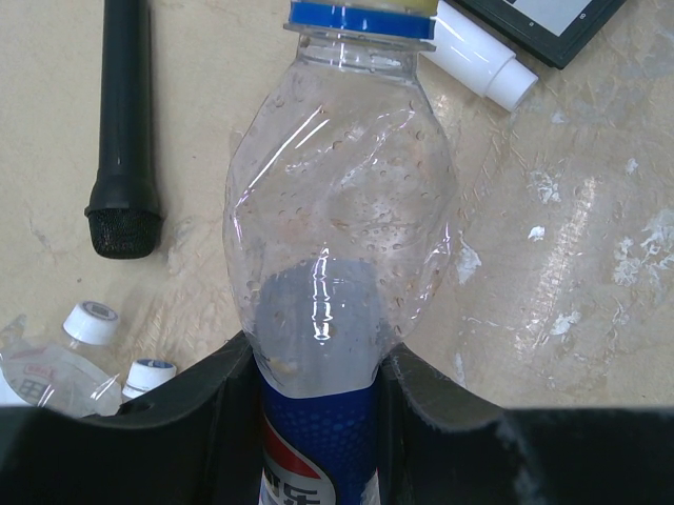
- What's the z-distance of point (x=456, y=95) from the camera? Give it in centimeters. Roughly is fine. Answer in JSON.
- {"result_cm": 28}
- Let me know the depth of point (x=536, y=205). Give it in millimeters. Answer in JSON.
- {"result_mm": 263}
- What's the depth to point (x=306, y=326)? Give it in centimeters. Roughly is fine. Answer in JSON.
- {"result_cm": 9}
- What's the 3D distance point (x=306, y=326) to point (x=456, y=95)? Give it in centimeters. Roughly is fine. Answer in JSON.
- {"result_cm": 24}
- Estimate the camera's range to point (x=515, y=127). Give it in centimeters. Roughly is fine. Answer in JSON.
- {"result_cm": 27}
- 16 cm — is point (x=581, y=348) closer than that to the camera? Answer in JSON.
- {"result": false}
